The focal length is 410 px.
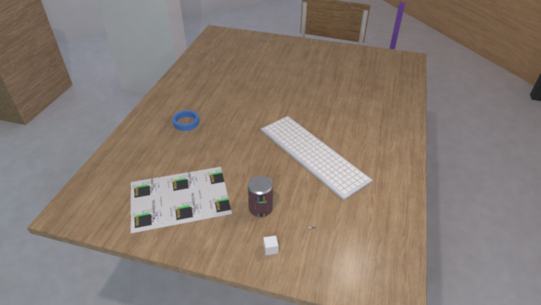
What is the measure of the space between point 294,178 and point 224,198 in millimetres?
241

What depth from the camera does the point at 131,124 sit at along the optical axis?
1.559 m

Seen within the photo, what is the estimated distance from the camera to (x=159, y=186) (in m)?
1.324

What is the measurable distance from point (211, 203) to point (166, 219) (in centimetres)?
14.2

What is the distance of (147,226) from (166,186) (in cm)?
16.2

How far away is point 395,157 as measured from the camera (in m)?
1.432

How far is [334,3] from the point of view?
98.78 inches

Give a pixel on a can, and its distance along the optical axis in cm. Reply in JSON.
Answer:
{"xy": [260, 196], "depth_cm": 116.5}

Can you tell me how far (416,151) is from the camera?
1.453 meters

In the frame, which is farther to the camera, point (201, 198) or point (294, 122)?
point (294, 122)

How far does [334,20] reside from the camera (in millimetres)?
2579

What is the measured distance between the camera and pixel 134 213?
48.78 inches

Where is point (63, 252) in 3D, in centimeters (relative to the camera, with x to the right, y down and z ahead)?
(-108.8, 52.6, 215.8)

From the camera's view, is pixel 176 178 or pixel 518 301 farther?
pixel 518 301

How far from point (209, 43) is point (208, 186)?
0.971 metres

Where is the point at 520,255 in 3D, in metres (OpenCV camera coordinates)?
(1.314, 0.539, 2.158)

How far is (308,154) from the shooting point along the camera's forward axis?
141.8cm

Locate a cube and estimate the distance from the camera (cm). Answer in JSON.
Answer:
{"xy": [270, 245], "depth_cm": 111.6}

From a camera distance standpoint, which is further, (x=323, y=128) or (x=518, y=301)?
(x=518, y=301)
